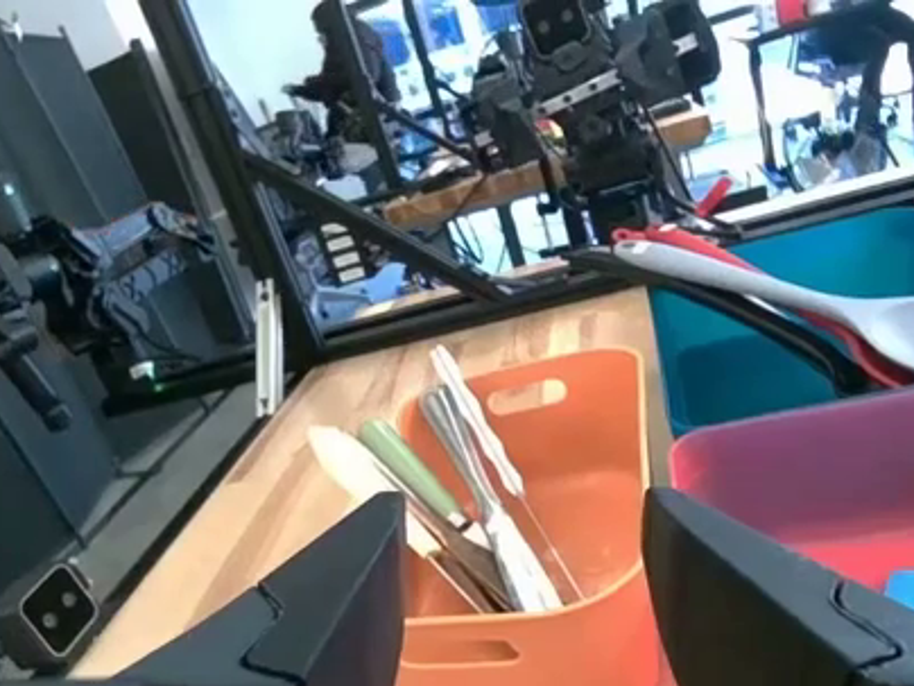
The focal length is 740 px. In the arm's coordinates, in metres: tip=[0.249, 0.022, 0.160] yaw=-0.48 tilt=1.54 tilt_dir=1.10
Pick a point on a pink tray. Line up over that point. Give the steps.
Pink tray: pixel (883, 478)
Going straight down, the gripper lands: below the image
Offset right in the image ~ 0.129 m
Offset up in the image ~ 0.191 m
Image right, in the arm's axes = (cos(yaw), sin(yaw)) = (cos(-0.48), sin(-0.48)) = (0.887, -0.462)
Image up, in the arm's axes = (-sin(yaw), cos(yaw)) = (0.462, 0.887)
Move = offset right * image right + offset up * image up = 0.129 * (0.887, -0.462) + 0.191 * (0.462, 0.887) = (0.203, 0.110) m
Target = tip + move = (0.249, 0.022) + (0.203, 0.110) = (0.452, 0.132) m
Distance to move = sqrt(0.203**2 + 0.110**2) = 0.231 m
Already lined up (within 0.02 m)? 0.231 >= 0.02, so no
